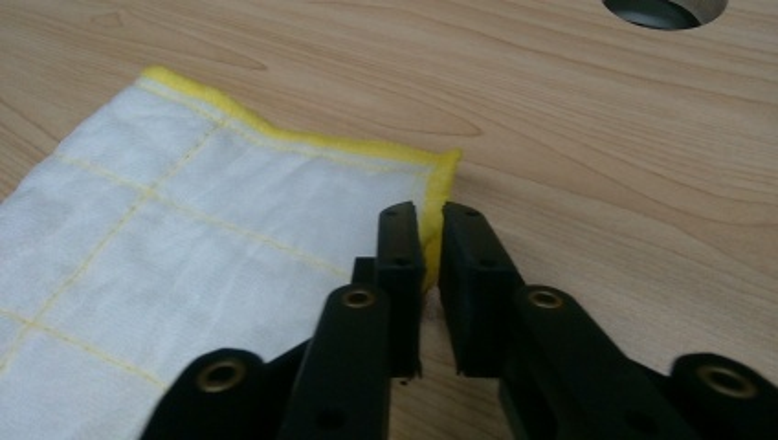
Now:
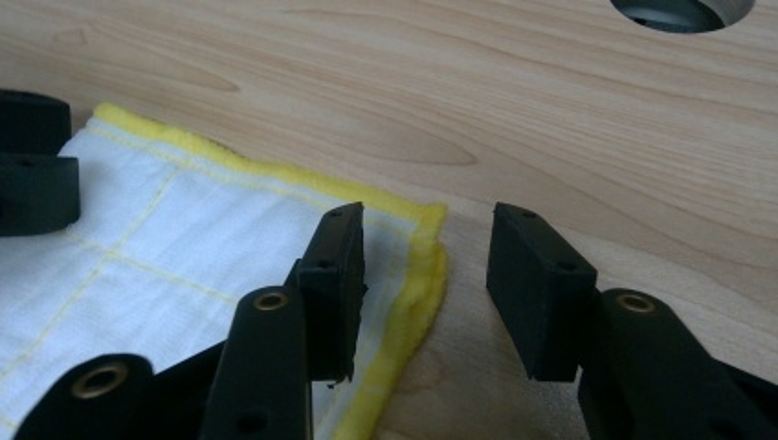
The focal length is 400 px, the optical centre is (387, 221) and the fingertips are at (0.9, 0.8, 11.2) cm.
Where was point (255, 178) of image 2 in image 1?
[287, 143]
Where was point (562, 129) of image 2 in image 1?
[557, 107]
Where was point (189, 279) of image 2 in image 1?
[228, 222]
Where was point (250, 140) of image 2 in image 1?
[278, 112]
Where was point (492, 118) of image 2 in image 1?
[496, 97]
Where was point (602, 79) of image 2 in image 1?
[593, 67]
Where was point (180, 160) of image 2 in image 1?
[218, 120]
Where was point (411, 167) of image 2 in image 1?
[424, 137]
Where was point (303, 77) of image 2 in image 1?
[326, 59]
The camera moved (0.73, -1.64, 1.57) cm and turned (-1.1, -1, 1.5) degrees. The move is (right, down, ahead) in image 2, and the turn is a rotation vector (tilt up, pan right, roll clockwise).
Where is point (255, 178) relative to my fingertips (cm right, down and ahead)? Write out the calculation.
Match in image 1: (287, 143)
Lens distortion: small
With the camera's turn undone = (287, 143) rotated by (1.1, 1, -1.5) degrees = (292, 138)
Shift in y = 138 - 178 = -40 px
Pixels from centre = 138 - 221 = -83 px
Depth = (focal length * move down - pixels from centre * move ahead) / shift = (400 * (-1.64) - (-83) * 1.57) / (-40) = (-656 - (-130.31)) / (-40) = -525.69 / (-40) = 13.1 cm
Right of the camera = (x - centre x) * depth / focal length = (255 - 387) * 13.1 / 400 = -4.3 cm
Down from the camera = (y - centre y) * depth / focal length = (178 - 221) * 13.1 / 400 = -1.4 cm
Offset = (right, down, depth) - fingertips = (-4.3, -1.4, 13.1) - (0.9, 0.8, 11.2) = (-5.2, -2.2, 1.9) cm
Between the fingers? no
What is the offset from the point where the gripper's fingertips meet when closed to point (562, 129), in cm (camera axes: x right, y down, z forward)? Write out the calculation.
Match in image 1: (557, 107)
Lens distortion: small
With the camera's turn undone = (557, 107) rotated by (1.1, 1, -1.5) degrees = (563, 93)
Shift in y = 93 - 129 = -36 px
Pixels from centre = 93 - 221 = -128 px
Depth = (focal length * move down - pixels from centre * move ahead) / shift = (400 * (-1.64) - (-128) * 1.57) / (-36) = (-656 - (-200.96)) / (-36) = -455.04 / (-36) = 12.6 cm
Right of the camera = (x - centre x) * depth / focal length = (562 - 387) * 12.6 / 400 = 5.5 cm
Down from the camera = (y - centre y) * depth / focal length = (129 - 221) * 12.6 / 400 = -2.9 cm
Offset = (right, down, depth) - fingertips = (5.5, -2.9, 12.6) - (0.9, 0.8, 11.2) = (4.6, -3.7, 1.4) cm
Between the fingers? no
